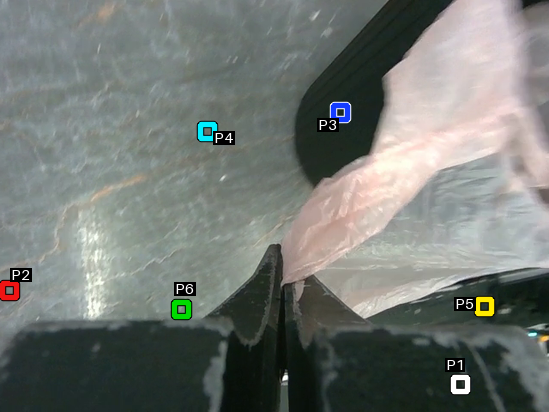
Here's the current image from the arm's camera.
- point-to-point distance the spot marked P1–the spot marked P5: 574 mm
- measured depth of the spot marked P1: 29 mm
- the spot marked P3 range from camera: 307 mm
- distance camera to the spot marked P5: 511 mm
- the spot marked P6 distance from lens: 388 mm
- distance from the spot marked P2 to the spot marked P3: 337 mm
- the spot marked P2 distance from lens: 343 mm
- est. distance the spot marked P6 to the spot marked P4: 189 mm
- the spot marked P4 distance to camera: 400 mm
